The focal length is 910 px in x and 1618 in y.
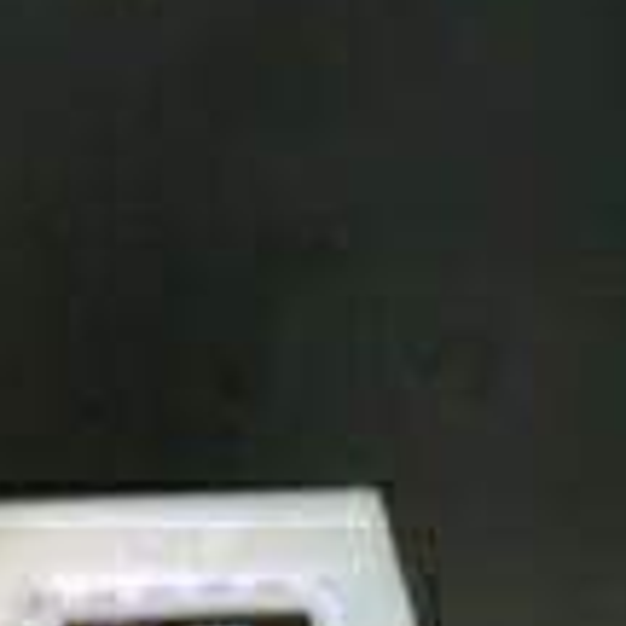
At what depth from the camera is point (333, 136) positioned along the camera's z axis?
13.2 cm

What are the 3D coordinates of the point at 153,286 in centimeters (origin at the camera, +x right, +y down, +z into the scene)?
(-2.3, -0.2, 13.3)

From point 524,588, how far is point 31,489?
0.248ft

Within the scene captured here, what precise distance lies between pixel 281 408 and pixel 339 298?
0.50 inches

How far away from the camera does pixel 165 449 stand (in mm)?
136

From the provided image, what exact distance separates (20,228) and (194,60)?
0.03m

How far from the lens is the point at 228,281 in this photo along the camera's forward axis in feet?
0.44

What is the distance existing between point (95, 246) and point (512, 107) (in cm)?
6.1

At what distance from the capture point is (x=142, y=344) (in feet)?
0.44

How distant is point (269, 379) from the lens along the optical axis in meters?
0.14

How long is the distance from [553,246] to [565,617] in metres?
0.03

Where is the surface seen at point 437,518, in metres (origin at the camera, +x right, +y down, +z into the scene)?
(0.019, 0.018, 0.140)

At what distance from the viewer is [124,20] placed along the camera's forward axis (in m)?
0.13

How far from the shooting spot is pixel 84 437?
13.5cm

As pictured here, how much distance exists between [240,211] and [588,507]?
59 millimetres

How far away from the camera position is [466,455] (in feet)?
0.46

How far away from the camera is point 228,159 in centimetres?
13.1

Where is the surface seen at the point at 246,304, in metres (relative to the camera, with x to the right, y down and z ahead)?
(-0.010, -0.001, 0.134)
